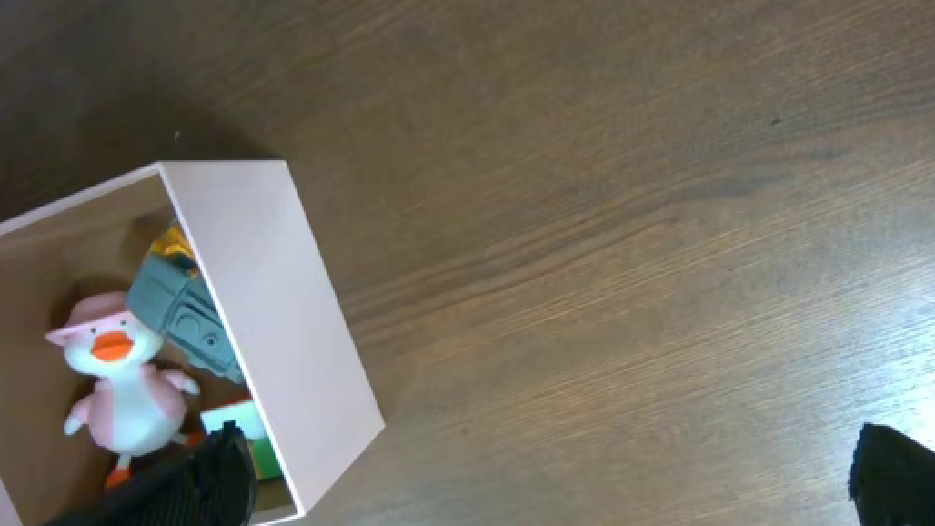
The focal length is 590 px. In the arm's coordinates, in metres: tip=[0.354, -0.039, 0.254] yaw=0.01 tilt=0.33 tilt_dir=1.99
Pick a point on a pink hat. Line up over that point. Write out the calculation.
Pink hat: at (100, 304)
Where the gripper would land: (602, 249)
Gap right in the image ~ -0.311 m
Gap up in the image ~ -0.037 m
Image right, in the arm's axes = (cos(yaw), sin(yaw)) = (cos(0.01), sin(0.01)) = (1.000, 0.010)
Image up, in the arm's axes = (-sin(yaw), cos(yaw)) = (-0.010, 1.000)
Move = gap right * image right + gap up * image up = -0.311 * (1.000, 0.010) + (-0.037) * (-0.010, 1.000) = (-0.311, -0.040) m
New position = tip + move = (0.354, -0.039) + (-0.311, -0.040) = (0.043, -0.079) m
Length of the move = sqrt((-0.311)**2 + (-0.040)**2) = 0.314 m
Lined up to begin with (within 0.02 m)? 0.314 >= 0.02, so no
